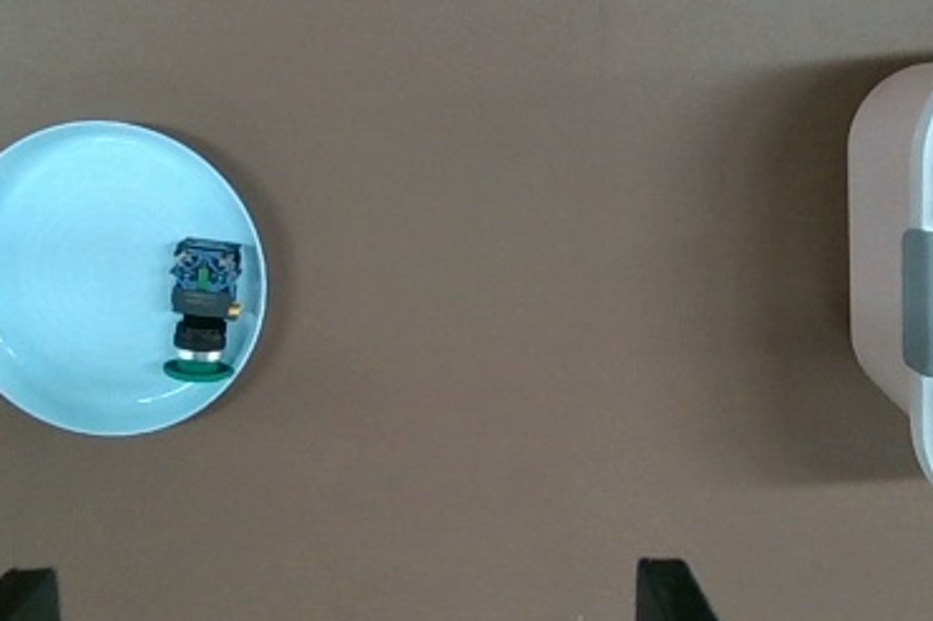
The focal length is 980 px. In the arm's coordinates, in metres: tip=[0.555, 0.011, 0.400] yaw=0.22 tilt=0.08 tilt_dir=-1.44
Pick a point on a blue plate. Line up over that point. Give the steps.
Blue plate: pixel (69, 225)
Going straight down, the gripper lands at: (403, 199)
Gap right in the picture ~ -0.194 m
Gap up in the picture ~ -0.012 m
Picture right, in the arm's axes = (cos(yaw), sin(yaw)) = (cos(0.22), sin(0.22)) = (0.976, 0.218)
Picture up, in the arm's axes = (-sin(yaw), cos(yaw)) = (-0.218, 0.976)
Move = gap right * picture right + gap up * picture up = -0.194 * (0.976, 0.218) + (-0.012) * (-0.218, 0.976) = (-0.187, -0.054) m
Goal = tip + move = (0.555, 0.011) + (-0.187, -0.054) = (0.368, -0.043) m
Distance to move = sqrt((-0.187)**2 + (-0.054)**2) = 0.195 m
Already lined up (within 0.02 m)? 0.195 >= 0.02, so no
